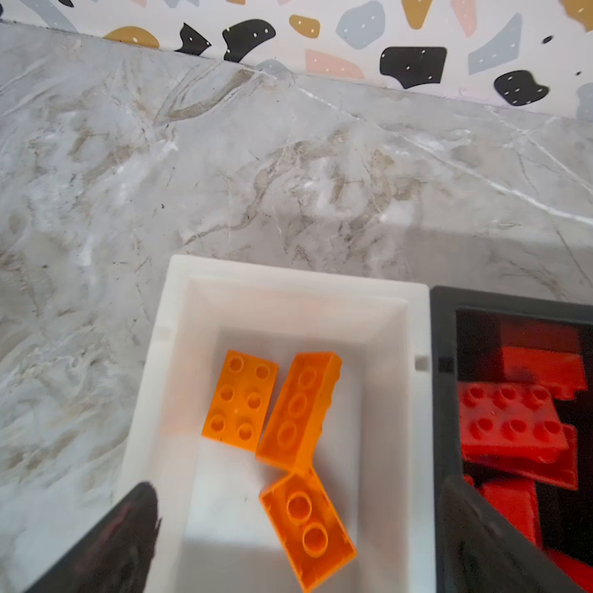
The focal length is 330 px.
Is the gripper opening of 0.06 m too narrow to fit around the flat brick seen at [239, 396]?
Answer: No.
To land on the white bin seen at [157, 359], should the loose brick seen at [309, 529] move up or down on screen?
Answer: Up.
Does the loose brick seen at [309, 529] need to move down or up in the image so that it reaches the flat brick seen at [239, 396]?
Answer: Up.
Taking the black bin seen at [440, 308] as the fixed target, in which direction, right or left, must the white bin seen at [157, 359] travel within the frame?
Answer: Right.
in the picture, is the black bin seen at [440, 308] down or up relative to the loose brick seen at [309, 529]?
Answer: Up.
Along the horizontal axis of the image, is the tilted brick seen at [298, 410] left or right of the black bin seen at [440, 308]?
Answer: Left.
